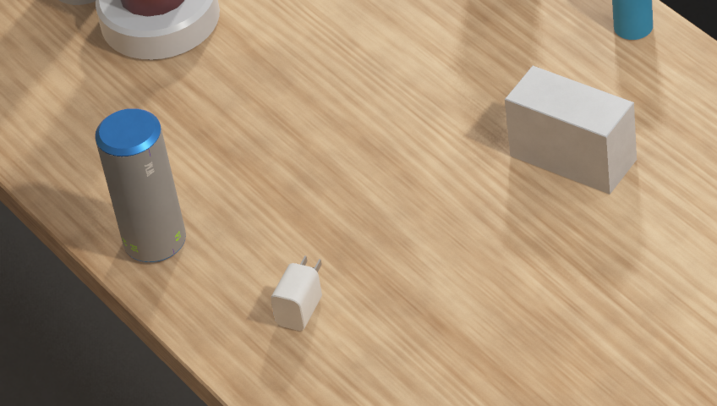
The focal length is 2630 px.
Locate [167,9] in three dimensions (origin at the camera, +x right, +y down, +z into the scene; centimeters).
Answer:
(-16.9, -17.1, 232.5)

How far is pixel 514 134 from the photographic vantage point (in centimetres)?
218.2

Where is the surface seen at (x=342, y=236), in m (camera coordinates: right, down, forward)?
(-0.013, 0.028, 2.165)

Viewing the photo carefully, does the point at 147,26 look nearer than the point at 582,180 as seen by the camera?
No

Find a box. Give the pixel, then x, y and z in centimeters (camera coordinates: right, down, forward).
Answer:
(571, 129), at (17.3, -5.9, 213.4)

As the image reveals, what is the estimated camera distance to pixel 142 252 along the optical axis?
2.157 metres

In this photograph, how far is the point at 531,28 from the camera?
91.00 inches

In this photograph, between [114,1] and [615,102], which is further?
[114,1]

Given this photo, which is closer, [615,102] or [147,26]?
[615,102]

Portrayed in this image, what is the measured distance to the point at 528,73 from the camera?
217.4 cm

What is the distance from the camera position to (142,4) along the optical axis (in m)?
2.317

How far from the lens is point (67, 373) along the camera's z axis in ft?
9.538

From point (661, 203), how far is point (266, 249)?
0.326 metres

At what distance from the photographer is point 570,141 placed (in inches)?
84.46

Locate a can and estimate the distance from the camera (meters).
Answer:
(140, 184), 2.098 meters

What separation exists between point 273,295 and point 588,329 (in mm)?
250

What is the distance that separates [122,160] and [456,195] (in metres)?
0.289

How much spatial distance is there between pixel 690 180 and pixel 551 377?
0.770 feet

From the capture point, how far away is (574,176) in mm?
2174
